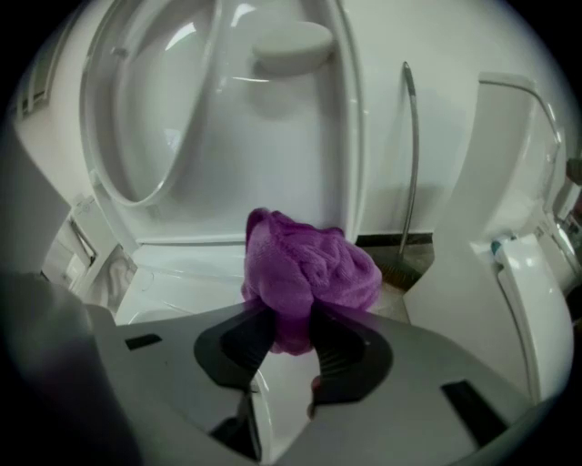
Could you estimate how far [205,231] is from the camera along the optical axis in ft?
0.530

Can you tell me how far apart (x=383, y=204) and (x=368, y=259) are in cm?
53.4

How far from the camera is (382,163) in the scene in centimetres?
39.8

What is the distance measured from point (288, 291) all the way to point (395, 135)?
543mm

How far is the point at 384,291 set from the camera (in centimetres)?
50.3

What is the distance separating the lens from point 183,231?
16.5cm

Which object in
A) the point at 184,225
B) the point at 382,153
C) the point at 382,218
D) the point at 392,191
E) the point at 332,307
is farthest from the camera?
the point at 382,218

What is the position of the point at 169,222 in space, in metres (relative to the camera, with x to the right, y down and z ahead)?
(-0.188, -0.017, 0.167)

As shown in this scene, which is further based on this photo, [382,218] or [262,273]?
[382,218]

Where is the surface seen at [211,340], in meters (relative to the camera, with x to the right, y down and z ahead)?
(-0.034, 0.044, 0.043)

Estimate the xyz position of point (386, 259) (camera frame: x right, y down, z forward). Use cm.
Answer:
(39.8, 11.1, 51.3)

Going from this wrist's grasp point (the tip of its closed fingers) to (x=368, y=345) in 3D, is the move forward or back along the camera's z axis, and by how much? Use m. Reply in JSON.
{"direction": "back", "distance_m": 0.063}

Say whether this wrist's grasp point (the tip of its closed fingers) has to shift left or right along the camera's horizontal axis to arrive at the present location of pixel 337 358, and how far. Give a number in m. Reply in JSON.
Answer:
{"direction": "right", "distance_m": 0.032}

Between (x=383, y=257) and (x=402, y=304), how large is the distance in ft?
0.724

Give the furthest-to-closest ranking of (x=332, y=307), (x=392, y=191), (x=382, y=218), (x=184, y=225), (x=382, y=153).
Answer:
(x=382, y=218) → (x=392, y=191) → (x=382, y=153) → (x=184, y=225) → (x=332, y=307)

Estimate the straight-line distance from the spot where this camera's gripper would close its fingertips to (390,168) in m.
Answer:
0.544

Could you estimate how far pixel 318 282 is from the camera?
0.288 ft

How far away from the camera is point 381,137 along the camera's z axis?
1.125 feet

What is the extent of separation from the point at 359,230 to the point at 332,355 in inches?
24.87

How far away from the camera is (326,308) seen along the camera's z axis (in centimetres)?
8.1

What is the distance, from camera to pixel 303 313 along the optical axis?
3.31 inches

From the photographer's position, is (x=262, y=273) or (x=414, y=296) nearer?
(x=262, y=273)

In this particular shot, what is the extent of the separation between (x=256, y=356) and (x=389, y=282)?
0.644m

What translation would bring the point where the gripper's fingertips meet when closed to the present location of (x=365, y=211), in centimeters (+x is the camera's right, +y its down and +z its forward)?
(31.3, -14.8, 43.5)

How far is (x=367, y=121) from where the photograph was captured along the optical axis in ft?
1.044

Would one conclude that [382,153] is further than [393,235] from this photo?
No

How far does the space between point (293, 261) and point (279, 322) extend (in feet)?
0.148
